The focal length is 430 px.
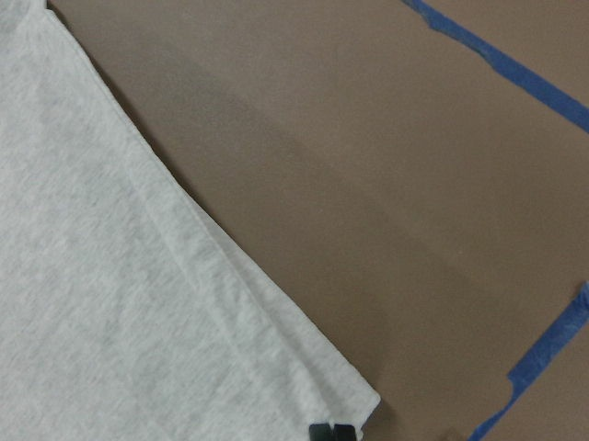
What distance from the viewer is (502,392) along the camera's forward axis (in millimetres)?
200

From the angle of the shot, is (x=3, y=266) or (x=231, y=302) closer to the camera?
(x=231, y=302)

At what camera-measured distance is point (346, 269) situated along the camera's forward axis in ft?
0.730

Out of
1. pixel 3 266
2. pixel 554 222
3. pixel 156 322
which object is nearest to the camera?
pixel 554 222

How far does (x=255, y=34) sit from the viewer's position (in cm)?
25.1

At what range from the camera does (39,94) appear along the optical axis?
0.277m

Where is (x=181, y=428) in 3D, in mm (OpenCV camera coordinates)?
(-61, 113, 229)

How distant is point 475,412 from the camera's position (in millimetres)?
202

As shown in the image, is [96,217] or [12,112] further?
[12,112]

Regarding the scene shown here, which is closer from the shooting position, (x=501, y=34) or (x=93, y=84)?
(x=501, y=34)

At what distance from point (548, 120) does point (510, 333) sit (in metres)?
0.106

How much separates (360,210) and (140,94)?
0.502 feet

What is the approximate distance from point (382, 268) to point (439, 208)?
0.042 meters

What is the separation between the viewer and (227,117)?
0.248 metres

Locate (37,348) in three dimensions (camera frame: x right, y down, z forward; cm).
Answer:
(-15.4, 7.7, 25.3)

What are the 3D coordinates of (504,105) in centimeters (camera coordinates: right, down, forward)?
(10.6, -5.8, 21.6)

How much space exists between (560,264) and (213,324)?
17.7cm

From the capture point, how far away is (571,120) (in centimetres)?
20.9

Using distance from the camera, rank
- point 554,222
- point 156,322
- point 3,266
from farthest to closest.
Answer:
1. point 3,266
2. point 156,322
3. point 554,222

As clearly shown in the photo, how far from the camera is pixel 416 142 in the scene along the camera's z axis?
223 mm

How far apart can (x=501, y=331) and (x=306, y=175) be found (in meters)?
0.125

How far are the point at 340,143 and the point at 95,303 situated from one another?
16.9 cm

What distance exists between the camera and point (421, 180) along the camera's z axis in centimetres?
22.0
